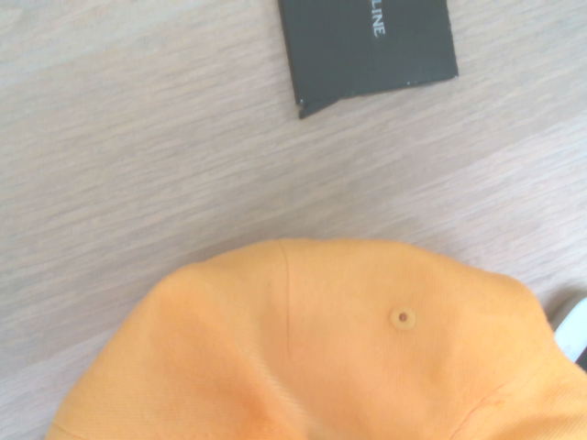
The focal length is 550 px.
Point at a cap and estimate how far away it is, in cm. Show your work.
Location: (292, 339)
Edges: (112, 340), (553, 340)
Size in pixels = 553 − 112 = 441 px
Actual size ≈ 13.7 cm
Distance from the camera = focal length × actual size / size in pixels = 550 × 13.7 / 441 = 17.1 cm
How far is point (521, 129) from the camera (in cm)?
22.2
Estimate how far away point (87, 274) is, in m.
0.217
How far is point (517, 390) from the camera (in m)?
0.173
